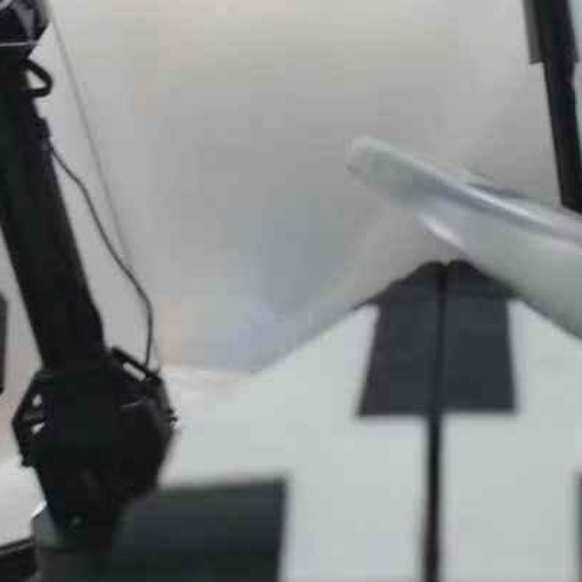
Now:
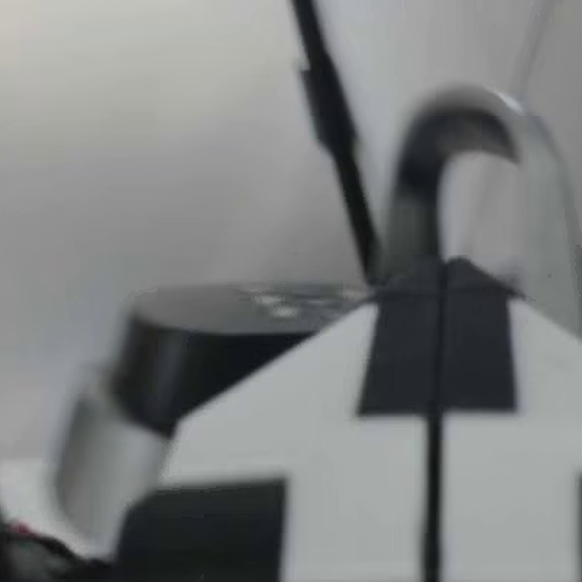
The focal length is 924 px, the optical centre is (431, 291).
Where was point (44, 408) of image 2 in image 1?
[211, 319]
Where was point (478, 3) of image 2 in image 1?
out of view
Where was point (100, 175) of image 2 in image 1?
[292, 79]
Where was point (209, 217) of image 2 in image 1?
[400, 134]
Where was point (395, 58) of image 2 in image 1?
out of view
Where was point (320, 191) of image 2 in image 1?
[524, 115]
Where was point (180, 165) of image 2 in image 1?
[376, 74]
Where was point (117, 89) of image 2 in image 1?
out of view
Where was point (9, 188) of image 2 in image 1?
[199, 85]
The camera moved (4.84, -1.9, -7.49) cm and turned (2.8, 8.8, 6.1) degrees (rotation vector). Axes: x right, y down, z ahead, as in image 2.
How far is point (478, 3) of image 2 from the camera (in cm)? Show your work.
Match in image 1: out of view, so can't triangulate
Estimated depth ≈ 60.5 cm
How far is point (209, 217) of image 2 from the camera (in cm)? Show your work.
Match in image 1: (400, 134)
Lens distortion: small
Corrected for the turn = (400, 134) rotated by (-2.8, -8.8, -6.1) degrees = (243, 189)
Disparity in x = 243 − 209 = 34 px
Pixels from centre = 243 − 431 = -188 px
Depth = (focal length × move right − pixels from centre × move ahead) ÷ disparity = (924 × 4.84 − (-188) × (-7.49)) ÷ 34 = (4472.16 − 1408.12) ÷ 34 = 3064.04 ÷ 34 = 90.1 cm
